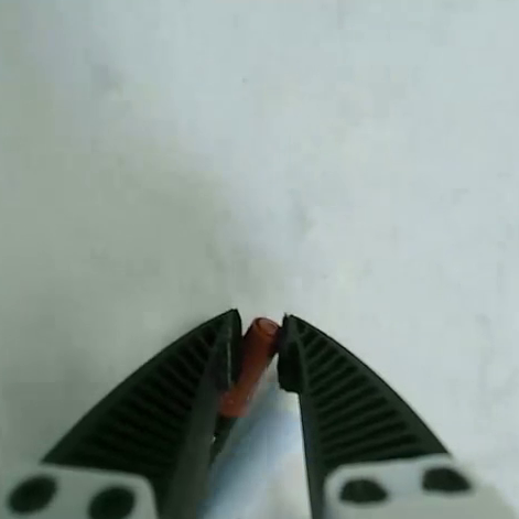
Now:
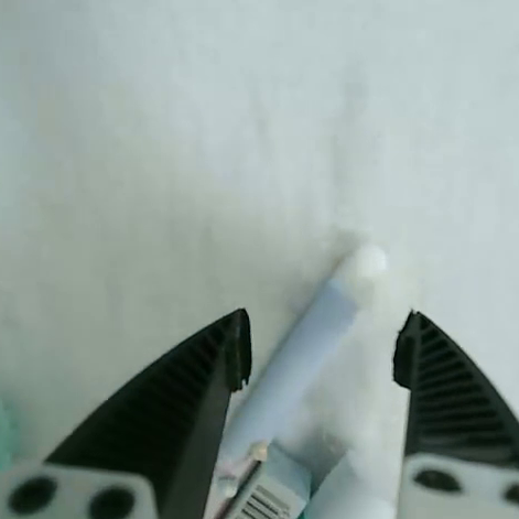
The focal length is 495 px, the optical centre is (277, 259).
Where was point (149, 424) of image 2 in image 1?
on the gripper
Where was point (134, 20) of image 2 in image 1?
[82, 119]
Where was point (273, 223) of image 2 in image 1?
hidden
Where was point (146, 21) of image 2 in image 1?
[94, 120]
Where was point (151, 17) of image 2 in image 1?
[100, 116]
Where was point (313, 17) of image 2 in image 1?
[269, 120]
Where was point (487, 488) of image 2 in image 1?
on the gripper
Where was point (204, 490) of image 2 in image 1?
on the gripper
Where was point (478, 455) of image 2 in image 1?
on the gripper
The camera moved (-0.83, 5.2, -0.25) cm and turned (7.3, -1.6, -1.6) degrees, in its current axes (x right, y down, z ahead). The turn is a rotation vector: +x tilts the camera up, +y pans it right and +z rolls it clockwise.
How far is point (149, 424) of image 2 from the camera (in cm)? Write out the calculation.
In image 1: it moves with the camera, so can't triangulate
Depth: about 9.2 cm
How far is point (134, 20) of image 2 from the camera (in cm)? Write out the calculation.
In image 1: (82, 119)
Lens distortion: small
Corrected for the turn = (82, 119) rotated by (-7.3, 1.6, 1.6) degrees = (106, 181)
Shift in y = 181 - 20 = 161 px
Pixels from centre = 181 - 259 = -78 px
Depth = (focal length * move down - pixels from centre * move ahead) / shift = (495 * 5.2 - (-78) * (-0.25)) / 161 = (2574 - 19.5) / 161 = 2554.5 / 161 = 15.9 cm
